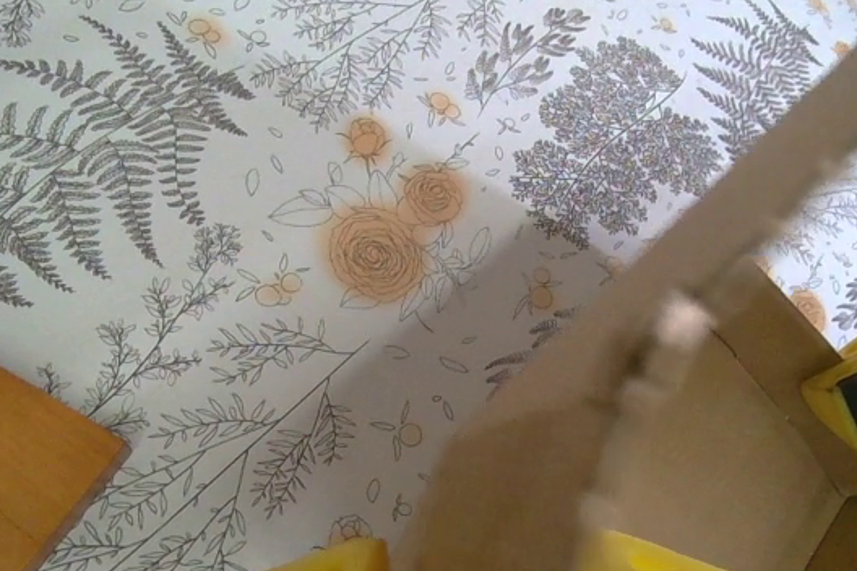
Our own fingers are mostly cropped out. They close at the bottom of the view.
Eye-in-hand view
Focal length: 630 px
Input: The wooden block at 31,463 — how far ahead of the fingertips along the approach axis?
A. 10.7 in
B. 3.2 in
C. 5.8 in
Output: B.
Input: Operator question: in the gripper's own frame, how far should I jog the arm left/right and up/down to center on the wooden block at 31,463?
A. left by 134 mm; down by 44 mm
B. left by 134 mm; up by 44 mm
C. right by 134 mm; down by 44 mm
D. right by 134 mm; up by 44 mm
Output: A.
